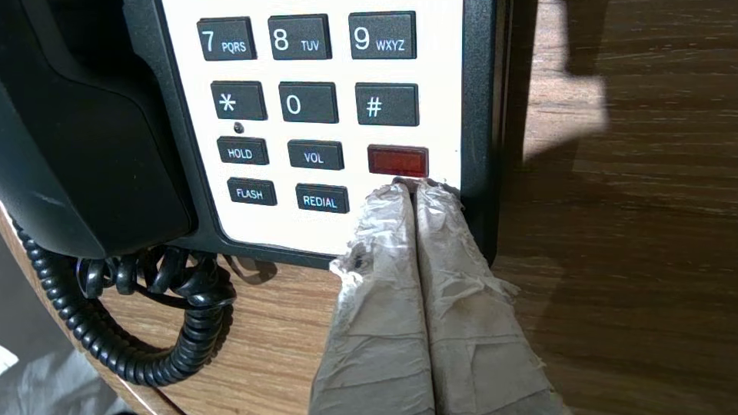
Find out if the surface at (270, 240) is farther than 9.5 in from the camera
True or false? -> False
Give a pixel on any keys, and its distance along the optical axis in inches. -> (301, 97), 4.9 in
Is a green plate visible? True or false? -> False
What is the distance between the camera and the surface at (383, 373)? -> Around 3.1 in
